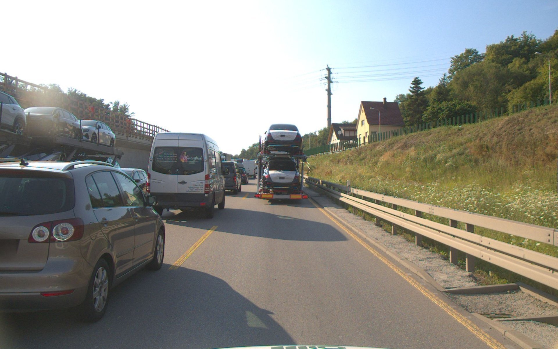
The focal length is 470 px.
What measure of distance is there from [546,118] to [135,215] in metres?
31.7

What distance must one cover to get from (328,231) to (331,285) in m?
6.18

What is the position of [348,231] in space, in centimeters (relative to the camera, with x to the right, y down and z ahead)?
(174, 153, 1265)

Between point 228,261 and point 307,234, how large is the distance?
4.10 meters

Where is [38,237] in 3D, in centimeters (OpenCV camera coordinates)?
(-206, 52, 394)

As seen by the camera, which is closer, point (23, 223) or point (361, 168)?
point (23, 223)

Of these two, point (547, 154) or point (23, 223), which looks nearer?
point (23, 223)

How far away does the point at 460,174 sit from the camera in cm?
3131

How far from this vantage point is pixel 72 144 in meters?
20.0

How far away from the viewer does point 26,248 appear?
3809 millimetres

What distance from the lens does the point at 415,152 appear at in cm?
4192

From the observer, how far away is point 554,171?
22801mm

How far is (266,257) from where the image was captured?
8.67m

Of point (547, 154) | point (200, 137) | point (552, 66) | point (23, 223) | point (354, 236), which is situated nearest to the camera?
point (23, 223)

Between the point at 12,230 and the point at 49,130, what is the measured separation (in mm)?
16940

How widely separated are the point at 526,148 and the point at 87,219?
1153 inches

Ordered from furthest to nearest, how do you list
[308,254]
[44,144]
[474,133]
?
[474,133]
[44,144]
[308,254]

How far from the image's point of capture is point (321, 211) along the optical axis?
18.7 metres

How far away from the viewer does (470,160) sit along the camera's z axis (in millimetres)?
32960

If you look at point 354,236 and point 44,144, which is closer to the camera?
point 354,236

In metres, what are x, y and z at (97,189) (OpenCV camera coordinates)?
(-2.03, 0.19, 5.11)

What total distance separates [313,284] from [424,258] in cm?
278

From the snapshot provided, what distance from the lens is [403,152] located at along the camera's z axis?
45.3 m
